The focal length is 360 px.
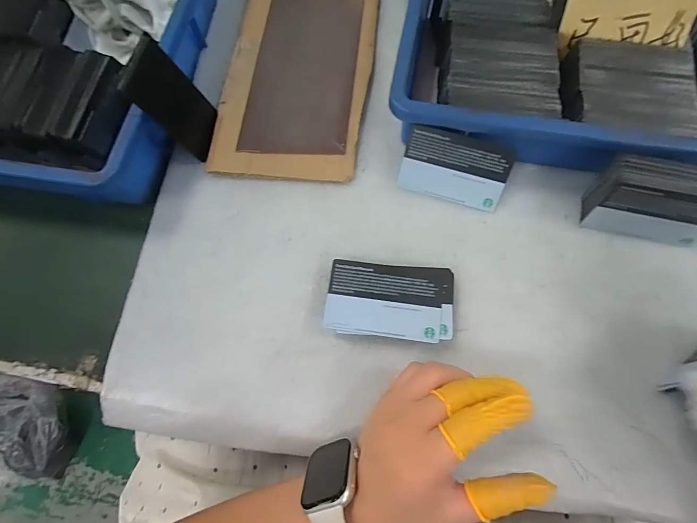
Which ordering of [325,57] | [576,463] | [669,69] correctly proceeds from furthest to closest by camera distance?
1. [325,57]
2. [669,69]
3. [576,463]

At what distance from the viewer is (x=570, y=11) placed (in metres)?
0.281

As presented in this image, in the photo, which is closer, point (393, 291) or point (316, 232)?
point (393, 291)

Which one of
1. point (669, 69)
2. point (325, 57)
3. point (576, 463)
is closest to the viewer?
point (576, 463)

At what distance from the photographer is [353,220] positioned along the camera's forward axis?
12.32 inches

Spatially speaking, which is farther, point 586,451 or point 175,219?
point 175,219

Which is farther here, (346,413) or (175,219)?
(175,219)

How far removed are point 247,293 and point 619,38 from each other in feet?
1.168

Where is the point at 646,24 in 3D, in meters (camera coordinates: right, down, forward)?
(0.228, -0.181, 0.277)

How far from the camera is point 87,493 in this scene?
909 mm

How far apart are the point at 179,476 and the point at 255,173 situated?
32.4cm

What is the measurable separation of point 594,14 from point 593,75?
0.155 ft

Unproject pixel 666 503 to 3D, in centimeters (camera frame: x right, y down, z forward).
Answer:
(21.6, 16.4, 24.6)

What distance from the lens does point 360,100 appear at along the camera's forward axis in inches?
13.29

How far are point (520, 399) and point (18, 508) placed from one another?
1.233 m

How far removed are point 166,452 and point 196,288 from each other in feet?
0.719

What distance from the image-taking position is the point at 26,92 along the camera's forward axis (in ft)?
0.961

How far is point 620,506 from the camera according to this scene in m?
0.248

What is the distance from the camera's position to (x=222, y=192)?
0.317 metres

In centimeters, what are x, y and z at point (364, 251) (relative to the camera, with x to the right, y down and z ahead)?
(1.4, -0.9, 30.3)

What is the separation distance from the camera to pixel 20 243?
0.338m

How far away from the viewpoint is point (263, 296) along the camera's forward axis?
0.964 ft
